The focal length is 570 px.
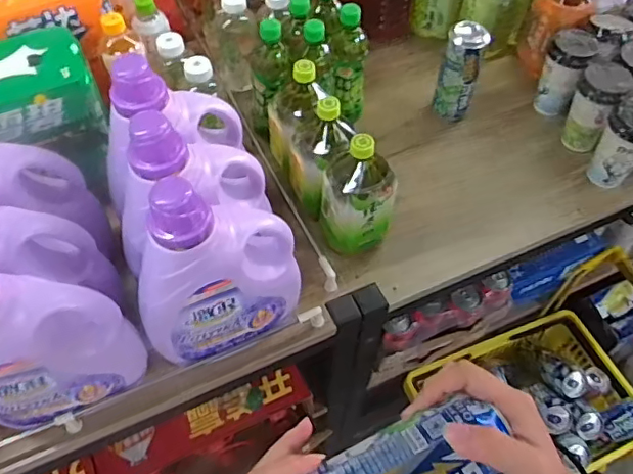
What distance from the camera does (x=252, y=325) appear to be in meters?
0.730

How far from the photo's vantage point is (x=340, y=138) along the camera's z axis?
2.577 ft

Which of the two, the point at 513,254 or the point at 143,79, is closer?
the point at 143,79

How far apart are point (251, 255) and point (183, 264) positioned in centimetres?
9.3

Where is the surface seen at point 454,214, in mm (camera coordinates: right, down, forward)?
(229, -38, 953)

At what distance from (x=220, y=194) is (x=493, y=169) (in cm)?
53.3

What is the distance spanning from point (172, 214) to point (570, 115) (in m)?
0.729

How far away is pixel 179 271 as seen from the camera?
0.601 metres

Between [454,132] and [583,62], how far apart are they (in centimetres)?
23.7

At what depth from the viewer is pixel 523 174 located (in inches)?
39.08

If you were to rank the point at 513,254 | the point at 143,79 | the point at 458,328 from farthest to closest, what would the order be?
the point at 458,328 → the point at 513,254 → the point at 143,79

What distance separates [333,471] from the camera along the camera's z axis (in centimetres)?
35.9

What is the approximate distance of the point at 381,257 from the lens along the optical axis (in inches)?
35.08

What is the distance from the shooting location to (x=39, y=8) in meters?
0.833

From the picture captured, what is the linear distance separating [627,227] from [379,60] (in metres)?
0.629

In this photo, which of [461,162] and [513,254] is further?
[461,162]

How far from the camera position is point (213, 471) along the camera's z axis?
39.63 inches

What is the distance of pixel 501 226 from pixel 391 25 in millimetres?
476

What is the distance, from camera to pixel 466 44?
0.918 meters

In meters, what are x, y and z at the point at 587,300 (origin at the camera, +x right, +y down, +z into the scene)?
(0.585, 0.138, 1.240)

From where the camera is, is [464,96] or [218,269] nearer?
[218,269]

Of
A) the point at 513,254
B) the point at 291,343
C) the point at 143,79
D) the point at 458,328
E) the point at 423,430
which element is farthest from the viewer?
the point at 458,328

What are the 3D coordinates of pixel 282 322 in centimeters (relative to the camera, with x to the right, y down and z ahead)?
(-4.5, 11.3, 76.1)
